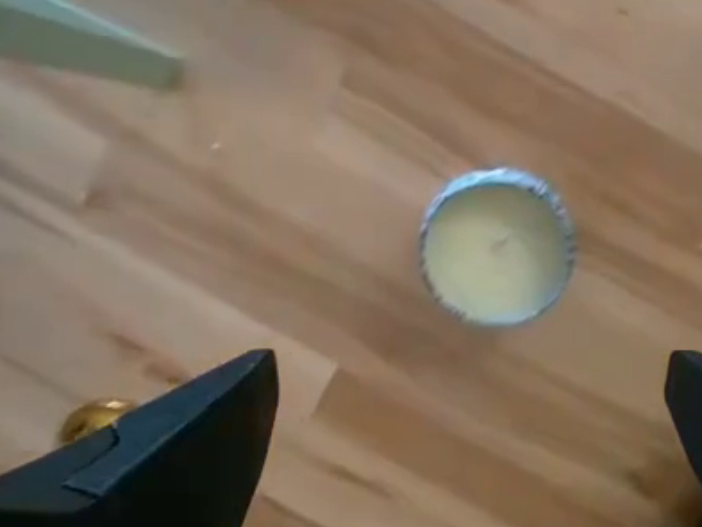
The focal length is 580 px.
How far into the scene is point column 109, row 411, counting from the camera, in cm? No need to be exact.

Maybe 32 centimeters.

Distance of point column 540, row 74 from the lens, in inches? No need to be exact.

I'd say 9 inches.

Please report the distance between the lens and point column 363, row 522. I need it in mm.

The depth is 298 millimeters.

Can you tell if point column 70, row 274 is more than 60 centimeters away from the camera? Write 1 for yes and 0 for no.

0

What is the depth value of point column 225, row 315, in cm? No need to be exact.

Roughly 29 centimeters from the viewpoint.

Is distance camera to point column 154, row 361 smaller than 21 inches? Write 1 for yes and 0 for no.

1

